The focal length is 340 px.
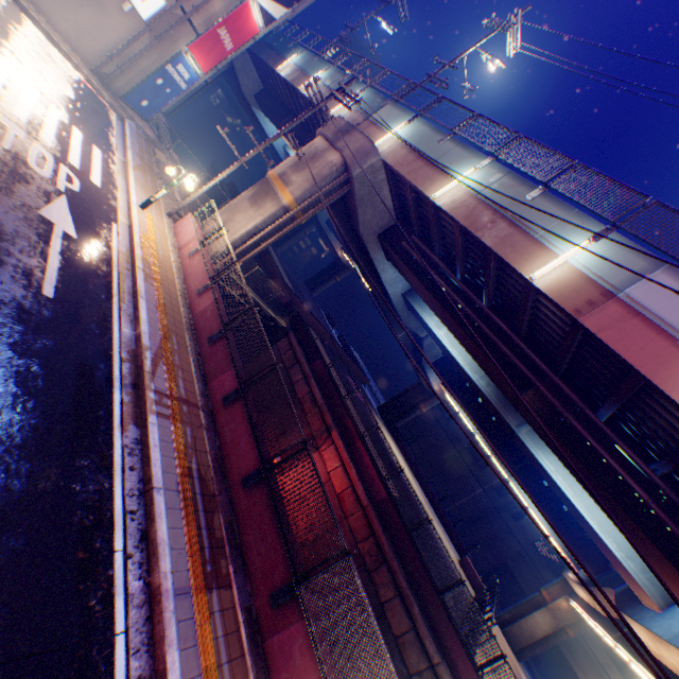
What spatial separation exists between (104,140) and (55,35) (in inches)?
276

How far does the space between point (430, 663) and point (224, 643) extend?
1187cm

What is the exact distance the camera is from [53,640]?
12.8 ft

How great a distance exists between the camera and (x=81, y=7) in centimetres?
1630

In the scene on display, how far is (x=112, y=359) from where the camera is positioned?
7336mm

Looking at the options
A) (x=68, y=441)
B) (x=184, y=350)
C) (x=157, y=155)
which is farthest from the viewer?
(x=157, y=155)

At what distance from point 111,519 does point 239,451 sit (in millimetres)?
3151

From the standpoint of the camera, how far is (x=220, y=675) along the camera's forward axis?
203 inches

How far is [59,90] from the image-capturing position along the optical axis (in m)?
13.2

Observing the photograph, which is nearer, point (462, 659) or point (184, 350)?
point (184, 350)

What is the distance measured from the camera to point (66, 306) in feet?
23.1

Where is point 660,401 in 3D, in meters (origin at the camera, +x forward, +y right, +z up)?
(8.02, 7.58, -1.47)

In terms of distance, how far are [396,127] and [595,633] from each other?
49377 mm

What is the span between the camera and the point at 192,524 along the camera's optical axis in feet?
20.8

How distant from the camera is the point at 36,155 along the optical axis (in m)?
9.24

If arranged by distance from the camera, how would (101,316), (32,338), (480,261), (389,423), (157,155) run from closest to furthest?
(32,338), (101,316), (480,261), (157,155), (389,423)

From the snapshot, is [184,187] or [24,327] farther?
[184,187]

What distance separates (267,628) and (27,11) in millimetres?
24555

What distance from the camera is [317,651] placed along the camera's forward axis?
18.4ft

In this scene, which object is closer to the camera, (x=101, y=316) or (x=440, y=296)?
(x=101, y=316)

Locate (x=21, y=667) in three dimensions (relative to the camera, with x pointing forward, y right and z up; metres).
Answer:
(3.55, -3.33, -3.44)

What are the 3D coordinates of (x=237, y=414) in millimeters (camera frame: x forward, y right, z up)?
(8797, -2653, -1938)

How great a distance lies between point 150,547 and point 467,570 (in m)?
31.5
